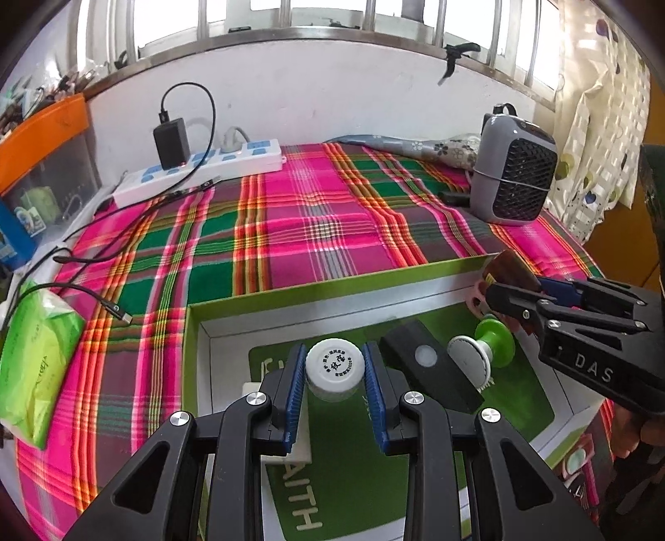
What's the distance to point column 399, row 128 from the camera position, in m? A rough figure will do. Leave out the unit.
0.41
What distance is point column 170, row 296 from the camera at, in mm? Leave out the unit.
167
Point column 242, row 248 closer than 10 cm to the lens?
Nope.
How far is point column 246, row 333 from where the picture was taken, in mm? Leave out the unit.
151
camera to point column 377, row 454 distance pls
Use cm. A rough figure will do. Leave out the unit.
11
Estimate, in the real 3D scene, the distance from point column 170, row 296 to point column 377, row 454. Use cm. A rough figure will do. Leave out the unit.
18
